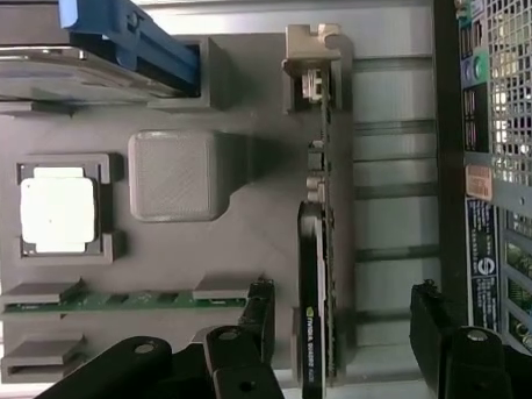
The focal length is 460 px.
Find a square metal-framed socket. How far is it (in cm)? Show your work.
Position in the image: (58, 177)
Edges: (68, 154), (70, 264)
Apparent size = sqrt((70 - 68)**2 + (264 - 154)**2) = 110 px
Physical size ~ 6.4 cm
Distance = focal length * physical size / apparent size = 460 * 6.4 / 110 = 26.8 cm
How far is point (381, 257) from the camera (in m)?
0.290
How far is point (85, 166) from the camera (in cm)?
26.2
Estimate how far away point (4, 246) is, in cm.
27.3
